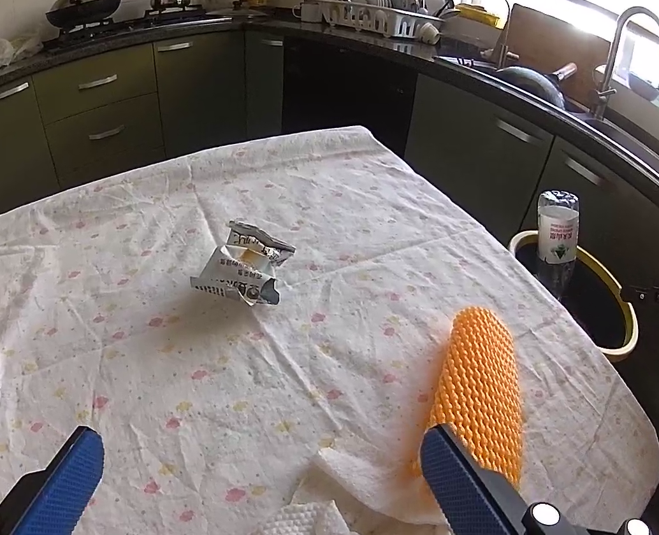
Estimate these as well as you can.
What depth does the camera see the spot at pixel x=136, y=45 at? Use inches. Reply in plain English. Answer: The spot at pixel x=136, y=45 sits 46 inches from the camera.
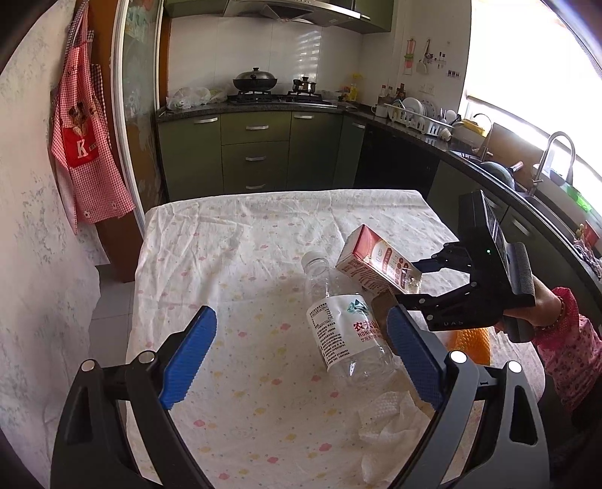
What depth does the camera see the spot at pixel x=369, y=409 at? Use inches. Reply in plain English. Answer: The spot at pixel x=369, y=409 sits 7 inches from the camera.
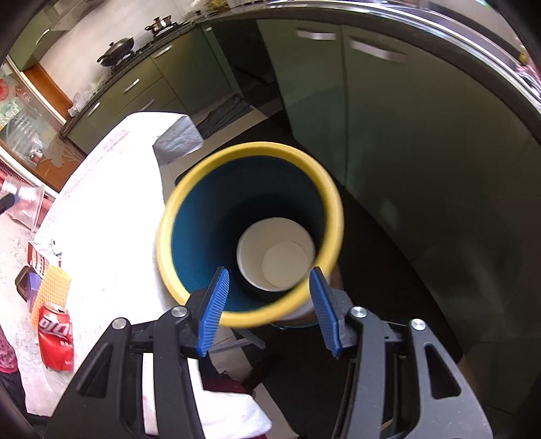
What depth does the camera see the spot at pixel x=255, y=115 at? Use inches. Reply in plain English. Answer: The spot at pixel x=255, y=115 sits 52 inches from the camera.
